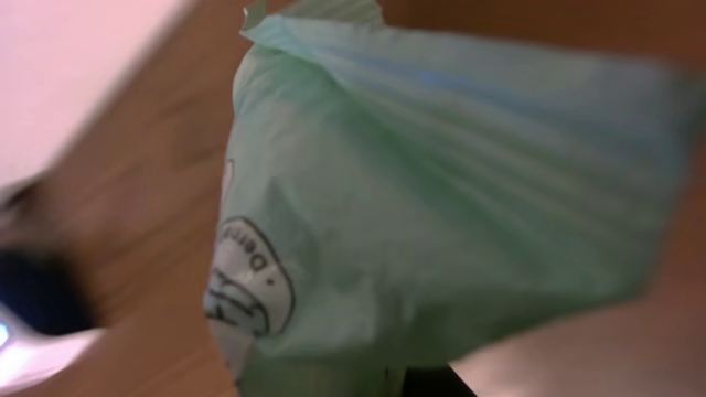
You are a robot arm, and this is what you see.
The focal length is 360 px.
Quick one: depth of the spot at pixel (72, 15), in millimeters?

216 millimeters.

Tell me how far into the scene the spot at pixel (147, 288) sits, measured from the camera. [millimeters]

283 millimeters.

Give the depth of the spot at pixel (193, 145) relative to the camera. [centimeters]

25.7 centimeters.

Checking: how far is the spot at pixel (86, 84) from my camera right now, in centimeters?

26.6 centimeters.

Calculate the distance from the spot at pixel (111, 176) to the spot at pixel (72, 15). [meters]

0.121 meters.

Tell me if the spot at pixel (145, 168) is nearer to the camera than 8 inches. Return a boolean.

False

